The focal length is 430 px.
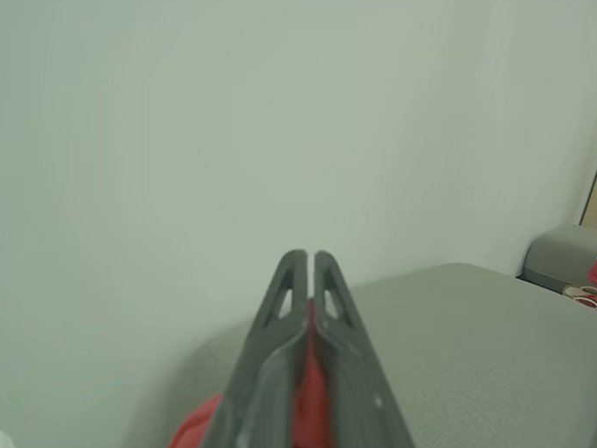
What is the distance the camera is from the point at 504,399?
605mm

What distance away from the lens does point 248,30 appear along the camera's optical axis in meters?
0.655

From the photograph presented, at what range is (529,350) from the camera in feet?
2.519

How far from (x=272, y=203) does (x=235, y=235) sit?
0.316ft

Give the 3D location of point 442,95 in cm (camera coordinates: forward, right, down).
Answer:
(110.2, 37.7, -33.2)

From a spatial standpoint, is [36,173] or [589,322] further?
[589,322]

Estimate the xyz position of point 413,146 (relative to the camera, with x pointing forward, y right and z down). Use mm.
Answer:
(1071, 295, -196)

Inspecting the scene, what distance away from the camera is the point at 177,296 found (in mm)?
696

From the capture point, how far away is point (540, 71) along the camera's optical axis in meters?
1.500

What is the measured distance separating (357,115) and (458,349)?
19.71 inches

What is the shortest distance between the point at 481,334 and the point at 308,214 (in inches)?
16.48

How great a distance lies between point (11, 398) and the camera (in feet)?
1.791

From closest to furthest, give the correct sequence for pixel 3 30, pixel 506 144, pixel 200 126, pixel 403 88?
1. pixel 3 30
2. pixel 200 126
3. pixel 403 88
4. pixel 506 144

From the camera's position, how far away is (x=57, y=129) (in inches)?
19.96

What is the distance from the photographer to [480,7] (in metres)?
1.099

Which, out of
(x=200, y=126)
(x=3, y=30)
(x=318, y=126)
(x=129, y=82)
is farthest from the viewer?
(x=318, y=126)

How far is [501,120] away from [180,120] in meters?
1.178

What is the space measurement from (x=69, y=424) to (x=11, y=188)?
373 mm

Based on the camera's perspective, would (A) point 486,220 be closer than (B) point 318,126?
No

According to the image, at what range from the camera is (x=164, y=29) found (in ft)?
1.851

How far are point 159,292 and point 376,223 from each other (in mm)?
578

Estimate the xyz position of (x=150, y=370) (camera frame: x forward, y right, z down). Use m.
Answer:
(0.698, -0.249, 0.249)

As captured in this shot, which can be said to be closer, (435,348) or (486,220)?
(435,348)
